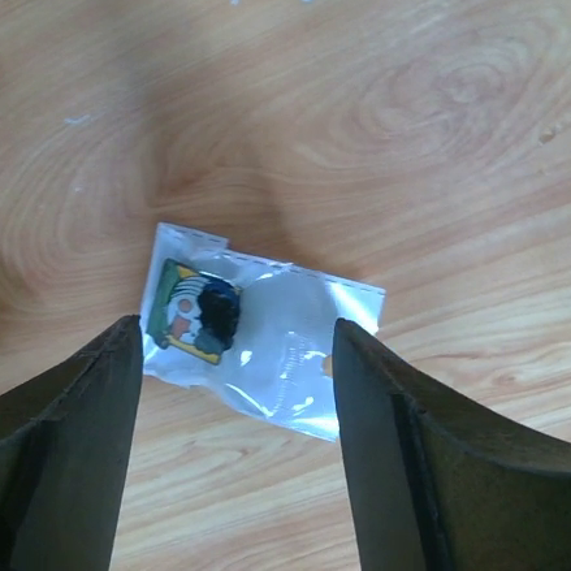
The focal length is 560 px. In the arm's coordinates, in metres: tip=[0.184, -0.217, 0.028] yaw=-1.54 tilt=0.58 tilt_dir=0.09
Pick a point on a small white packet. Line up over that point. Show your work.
Small white packet: pixel (241, 311)
Going straight down, the gripper lands at: (237, 314)
Offset right in the image ≈ 0.001 m
Offset up in the image ≈ 0.000 m
Image right, in the arm's axes = (cos(yaw), sin(yaw)) = (cos(-1.54), sin(-1.54)) = (0.031, -1.000)
Image up, in the arm's axes = (-sin(yaw), cos(yaw)) = (1.000, 0.031)
Move = offset right × image right + offset up × image up = 0.001 × (0.031, -1.000) + 0.000 × (1.000, 0.031) = (0.000, -0.001) m
Goal = tip + move = (0.184, -0.217) + (0.000, -0.001) = (0.184, -0.218) m
Length of the move = √(0.000² + (-0.001)²) = 0.001 m
Already lined up (within 0.02 m)? 0.001 < 0.02, so yes
